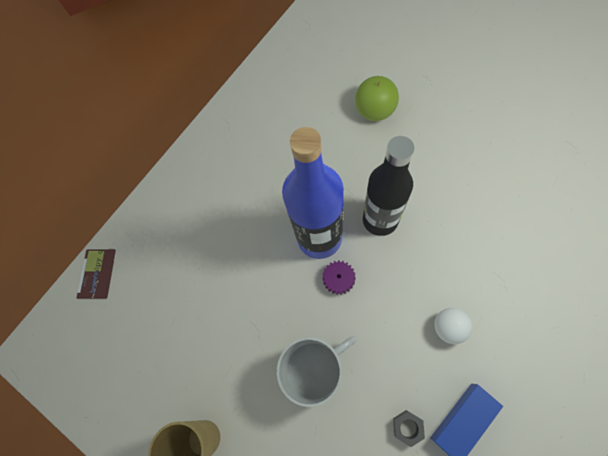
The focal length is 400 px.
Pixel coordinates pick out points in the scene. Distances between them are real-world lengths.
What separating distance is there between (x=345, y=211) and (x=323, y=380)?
0.270 metres

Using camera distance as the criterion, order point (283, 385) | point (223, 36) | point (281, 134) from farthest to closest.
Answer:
point (223, 36) > point (281, 134) > point (283, 385)

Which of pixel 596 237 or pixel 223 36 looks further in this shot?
pixel 223 36

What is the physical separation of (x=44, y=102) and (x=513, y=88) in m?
1.738

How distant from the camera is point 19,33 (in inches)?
70.36

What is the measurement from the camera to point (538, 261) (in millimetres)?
623

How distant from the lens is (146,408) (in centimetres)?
59.9

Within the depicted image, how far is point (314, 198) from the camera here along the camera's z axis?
0.453 m

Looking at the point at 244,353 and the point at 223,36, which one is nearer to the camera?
the point at 244,353

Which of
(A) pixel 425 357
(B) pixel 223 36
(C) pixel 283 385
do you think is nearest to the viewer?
(C) pixel 283 385

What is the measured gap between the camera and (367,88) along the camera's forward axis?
2.214ft

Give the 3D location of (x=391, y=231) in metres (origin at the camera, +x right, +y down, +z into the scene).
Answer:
(0.142, 0.006, 0.647)

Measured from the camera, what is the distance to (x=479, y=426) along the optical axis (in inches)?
20.82

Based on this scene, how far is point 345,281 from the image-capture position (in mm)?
616

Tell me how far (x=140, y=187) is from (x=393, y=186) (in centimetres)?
46.6

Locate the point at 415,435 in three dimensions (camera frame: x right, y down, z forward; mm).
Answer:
(152, 285, 547)

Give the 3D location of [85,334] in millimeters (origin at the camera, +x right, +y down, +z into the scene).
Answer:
(-352, 171, 644)

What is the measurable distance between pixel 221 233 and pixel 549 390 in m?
0.547

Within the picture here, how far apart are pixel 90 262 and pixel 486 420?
25.85 inches

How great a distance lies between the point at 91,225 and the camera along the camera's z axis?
144.3cm

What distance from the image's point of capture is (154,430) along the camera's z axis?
58.8 centimetres

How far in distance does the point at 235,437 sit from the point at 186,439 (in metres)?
0.068
